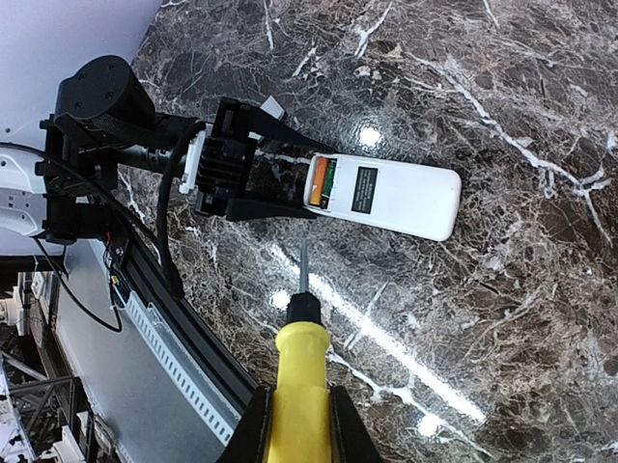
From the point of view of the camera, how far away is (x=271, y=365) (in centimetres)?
32.8

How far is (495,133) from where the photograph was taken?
217 millimetres

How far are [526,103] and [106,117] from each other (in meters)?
0.310

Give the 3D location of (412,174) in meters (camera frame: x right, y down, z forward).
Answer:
(0.085, -0.044, 0.237)

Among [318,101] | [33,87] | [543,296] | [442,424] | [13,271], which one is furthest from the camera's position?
[13,271]

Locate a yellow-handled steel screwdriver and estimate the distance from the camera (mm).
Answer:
(302, 337), 103 mm

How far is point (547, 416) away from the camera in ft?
0.600

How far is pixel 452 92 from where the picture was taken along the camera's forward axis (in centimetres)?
23.5

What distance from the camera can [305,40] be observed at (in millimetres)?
314

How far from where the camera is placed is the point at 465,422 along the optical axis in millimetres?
220

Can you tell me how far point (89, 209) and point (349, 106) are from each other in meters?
0.450

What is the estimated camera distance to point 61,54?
1.490 ft

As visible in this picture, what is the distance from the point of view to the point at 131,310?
47.9cm

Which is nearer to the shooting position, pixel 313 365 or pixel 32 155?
pixel 313 365

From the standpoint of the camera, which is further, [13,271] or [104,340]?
[13,271]

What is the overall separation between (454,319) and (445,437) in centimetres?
10.8

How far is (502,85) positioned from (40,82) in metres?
0.724

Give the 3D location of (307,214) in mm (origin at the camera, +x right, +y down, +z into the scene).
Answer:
(7, -15, 287)
